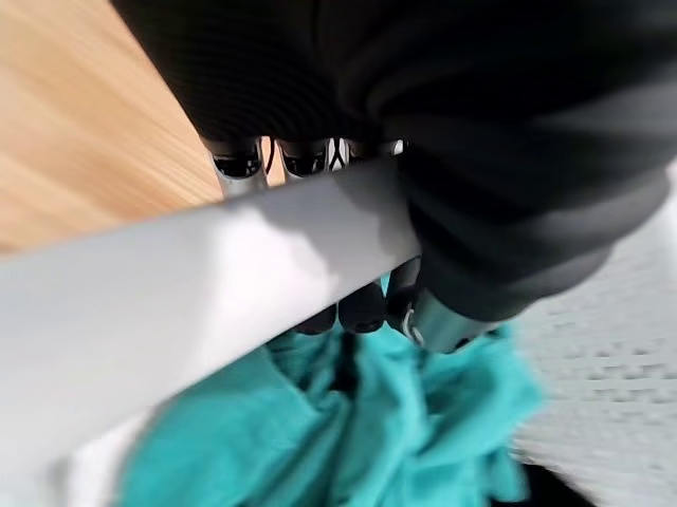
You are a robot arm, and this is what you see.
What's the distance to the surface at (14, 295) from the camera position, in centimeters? 5.5cm
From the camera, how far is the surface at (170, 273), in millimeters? 63mm
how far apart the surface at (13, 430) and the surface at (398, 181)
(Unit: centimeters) 9.0cm
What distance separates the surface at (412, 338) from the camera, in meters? 0.111m
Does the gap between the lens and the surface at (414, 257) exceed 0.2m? no
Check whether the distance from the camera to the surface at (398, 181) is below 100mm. yes
